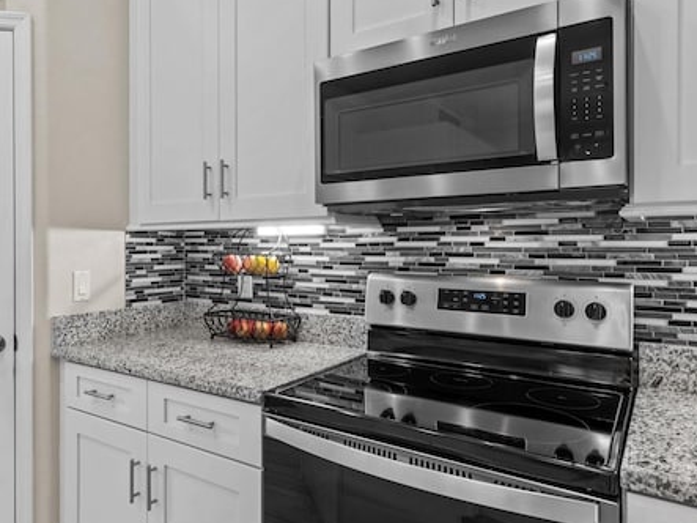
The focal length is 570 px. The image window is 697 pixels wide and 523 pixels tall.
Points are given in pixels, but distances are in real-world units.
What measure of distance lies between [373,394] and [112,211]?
4.57 ft

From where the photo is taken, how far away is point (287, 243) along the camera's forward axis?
7.46 feet

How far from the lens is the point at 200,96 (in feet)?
6.66

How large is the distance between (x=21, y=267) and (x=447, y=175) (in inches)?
61.8

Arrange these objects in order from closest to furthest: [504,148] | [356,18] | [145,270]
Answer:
[504,148]
[356,18]
[145,270]

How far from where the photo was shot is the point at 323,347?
2.10 metres

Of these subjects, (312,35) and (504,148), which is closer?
(504,148)

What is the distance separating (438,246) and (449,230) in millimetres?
64

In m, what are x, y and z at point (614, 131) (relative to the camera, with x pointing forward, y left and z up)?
(1.30, -0.57, 0.28)

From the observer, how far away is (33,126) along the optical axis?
6.61 feet

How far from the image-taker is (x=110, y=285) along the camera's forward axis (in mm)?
2251

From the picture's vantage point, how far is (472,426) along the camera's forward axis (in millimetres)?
1244

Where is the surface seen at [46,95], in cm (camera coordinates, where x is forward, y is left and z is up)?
(202, 113, 62)

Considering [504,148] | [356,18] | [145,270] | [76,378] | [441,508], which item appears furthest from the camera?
[145,270]

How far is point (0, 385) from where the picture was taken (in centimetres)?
201

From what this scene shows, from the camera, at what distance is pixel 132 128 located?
226 cm

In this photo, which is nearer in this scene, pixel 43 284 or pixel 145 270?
pixel 43 284

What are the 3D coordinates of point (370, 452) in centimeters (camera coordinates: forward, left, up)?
(127, -4, -42)

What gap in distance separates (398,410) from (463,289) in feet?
1.83

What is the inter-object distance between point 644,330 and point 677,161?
20.4 inches

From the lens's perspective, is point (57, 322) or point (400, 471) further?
point (57, 322)

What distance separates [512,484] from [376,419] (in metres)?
0.30

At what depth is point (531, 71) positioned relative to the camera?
1376 millimetres
